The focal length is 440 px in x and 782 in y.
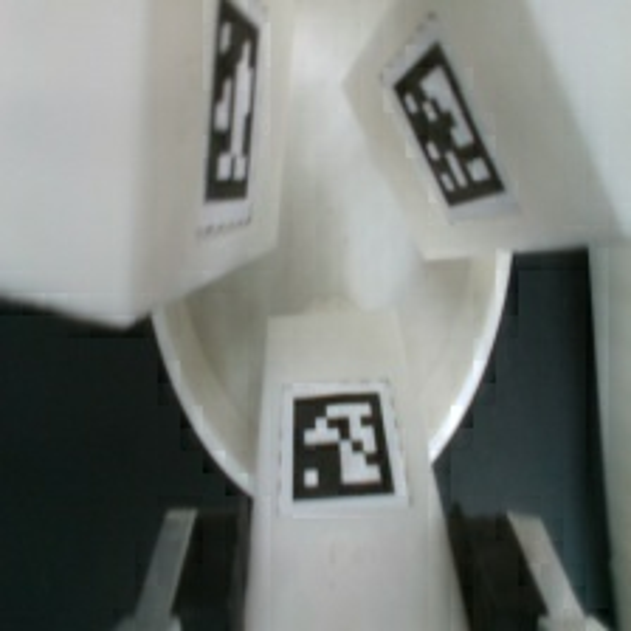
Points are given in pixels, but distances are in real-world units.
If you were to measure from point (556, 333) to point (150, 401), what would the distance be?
14.2 cm

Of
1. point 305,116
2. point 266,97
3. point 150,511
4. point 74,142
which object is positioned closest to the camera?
point 74,142

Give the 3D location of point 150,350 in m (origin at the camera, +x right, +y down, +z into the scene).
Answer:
(-0.057, 0.008, 0.150)

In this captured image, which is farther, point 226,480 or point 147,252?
point 226,480

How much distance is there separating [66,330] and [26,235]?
0.341 ft

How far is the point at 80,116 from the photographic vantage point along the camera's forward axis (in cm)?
5.5

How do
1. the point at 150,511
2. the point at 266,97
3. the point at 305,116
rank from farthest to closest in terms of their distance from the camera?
the point at 150,511
the point at 305,116
the point at 266,97

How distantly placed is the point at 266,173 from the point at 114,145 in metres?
0.06

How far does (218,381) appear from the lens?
142 millimetres

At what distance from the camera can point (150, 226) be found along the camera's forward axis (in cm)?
6.5

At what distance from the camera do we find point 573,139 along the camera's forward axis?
61 mm

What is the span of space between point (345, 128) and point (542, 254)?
0.07 meters

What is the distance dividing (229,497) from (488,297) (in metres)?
0.09

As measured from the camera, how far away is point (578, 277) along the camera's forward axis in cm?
15.5

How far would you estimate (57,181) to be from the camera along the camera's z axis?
0.06 m

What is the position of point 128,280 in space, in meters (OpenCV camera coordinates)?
(-0.027, -0.002, 0.062)

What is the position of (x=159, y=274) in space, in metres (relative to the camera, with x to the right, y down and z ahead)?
(-0.025, -0.003, 0.069)

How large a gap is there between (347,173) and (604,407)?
106 millimetres

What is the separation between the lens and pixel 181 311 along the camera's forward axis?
135 mm

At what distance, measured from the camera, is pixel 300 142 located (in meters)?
0.14

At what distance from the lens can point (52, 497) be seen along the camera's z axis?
154mm

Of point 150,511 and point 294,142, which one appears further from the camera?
point 150,511

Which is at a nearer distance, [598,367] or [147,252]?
[147,252]
